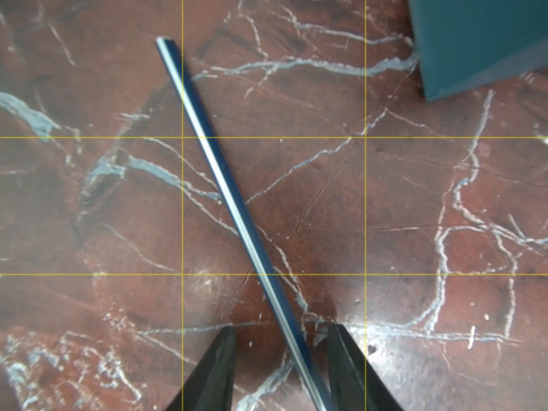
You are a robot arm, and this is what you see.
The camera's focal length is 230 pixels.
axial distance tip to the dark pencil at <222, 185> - 22 mm
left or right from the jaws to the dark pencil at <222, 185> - left
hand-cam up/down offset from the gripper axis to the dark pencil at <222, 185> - up 53 mm
